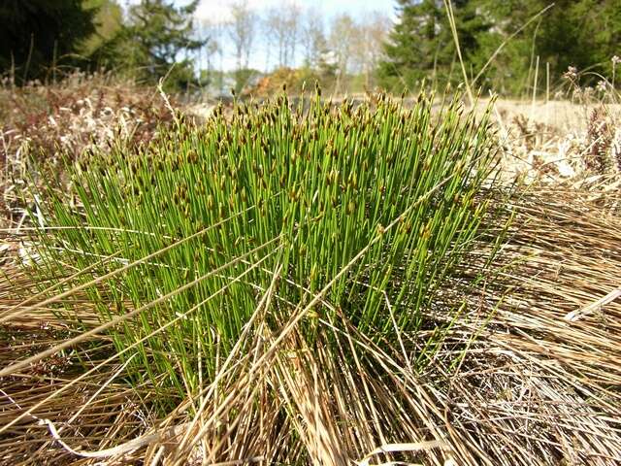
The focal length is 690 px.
- I need the length of the green sedge clump at pixel x=274, y=222. Tell me briefly.
- Somewhere around 300 mm.
- distance from camera to the green sedge clump at pixel x=274, y=222? Tell me briefly.
- Looks like 445 mm.
